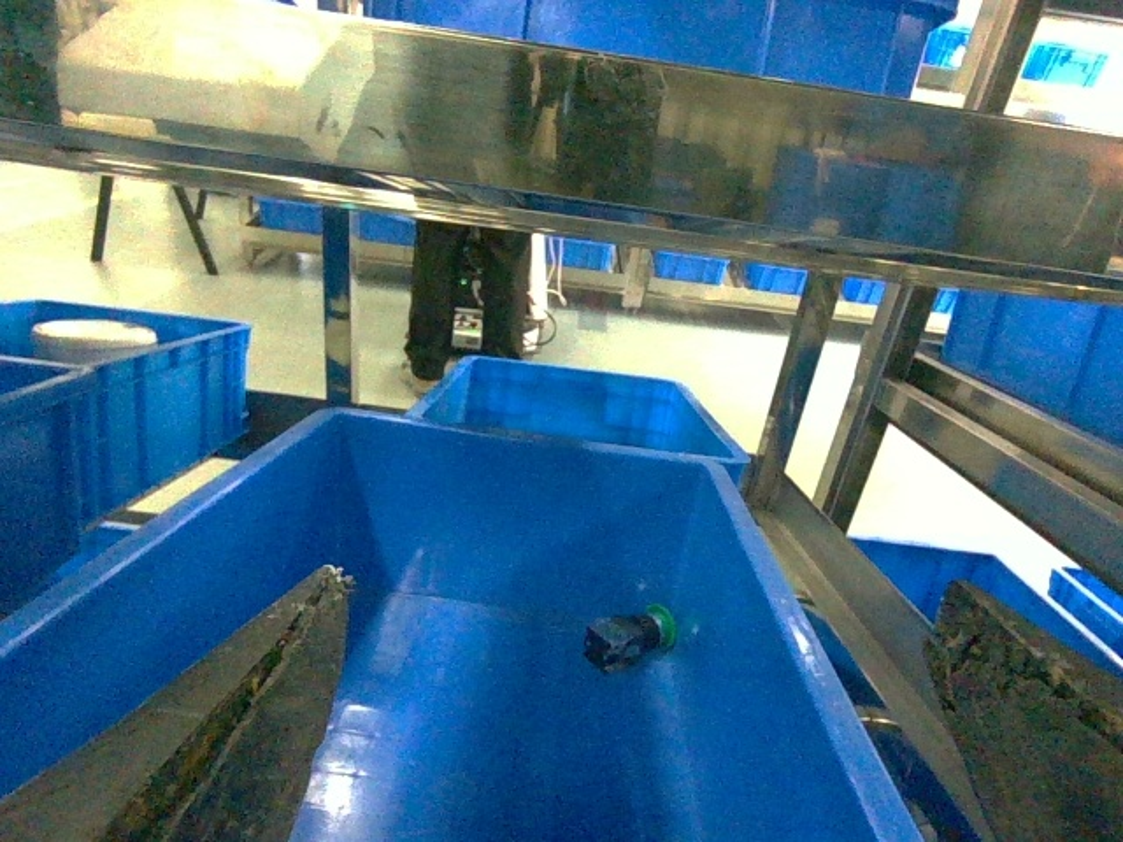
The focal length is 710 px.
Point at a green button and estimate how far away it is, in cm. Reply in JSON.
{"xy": [630, 637], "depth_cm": 58.2}
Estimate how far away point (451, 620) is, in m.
0.62
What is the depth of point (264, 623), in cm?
8.3
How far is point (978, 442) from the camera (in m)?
0.75
